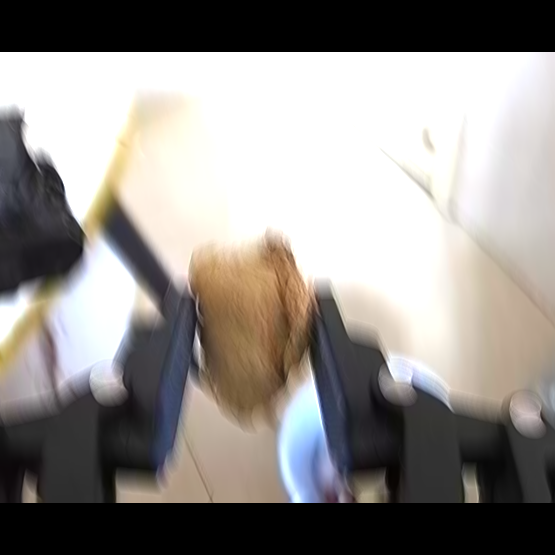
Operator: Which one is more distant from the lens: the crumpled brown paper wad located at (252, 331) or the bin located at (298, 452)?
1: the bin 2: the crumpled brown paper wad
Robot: 1
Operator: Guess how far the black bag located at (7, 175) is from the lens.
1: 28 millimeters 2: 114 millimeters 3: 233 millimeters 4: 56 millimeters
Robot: 2
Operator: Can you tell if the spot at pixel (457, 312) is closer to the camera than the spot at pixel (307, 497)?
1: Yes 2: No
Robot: 2
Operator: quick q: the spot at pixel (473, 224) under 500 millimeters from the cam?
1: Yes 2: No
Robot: 2
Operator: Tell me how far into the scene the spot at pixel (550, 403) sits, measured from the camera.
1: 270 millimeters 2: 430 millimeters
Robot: 2
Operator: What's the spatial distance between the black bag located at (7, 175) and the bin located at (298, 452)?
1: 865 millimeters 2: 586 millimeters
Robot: 2
